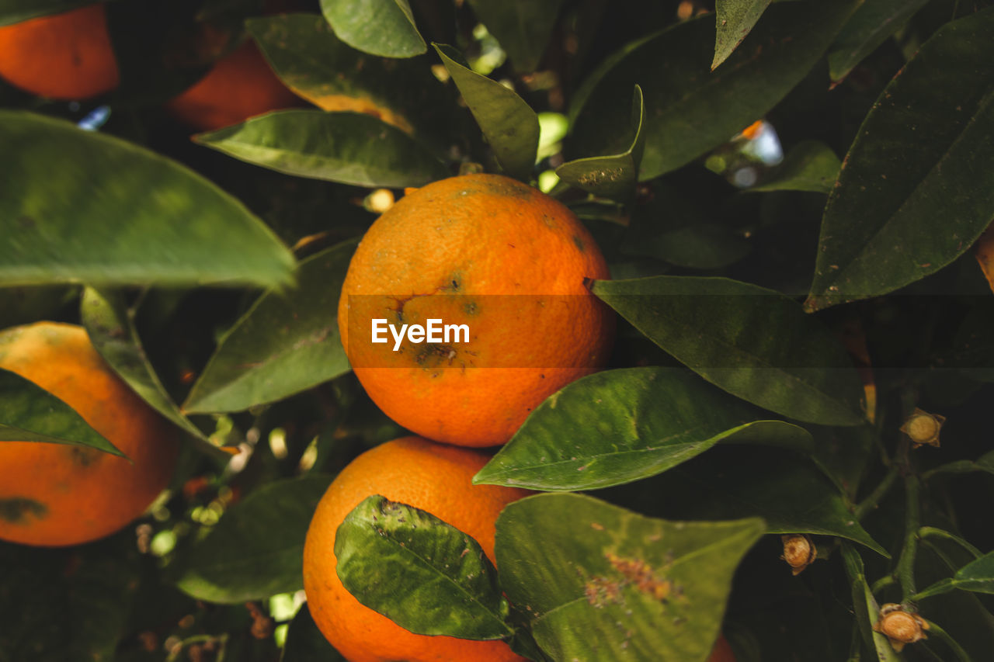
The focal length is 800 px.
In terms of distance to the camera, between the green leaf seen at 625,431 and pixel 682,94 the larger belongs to pixel 682,94.
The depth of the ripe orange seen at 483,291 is 8.3 inches.
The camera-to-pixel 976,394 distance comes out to 9.9 inches.
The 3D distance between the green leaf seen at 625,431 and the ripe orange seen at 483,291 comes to 2.0 inches.
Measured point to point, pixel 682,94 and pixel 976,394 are 5.2 inches apart.
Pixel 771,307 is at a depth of 8.8 inches.
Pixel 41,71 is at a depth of 11.8 inches.
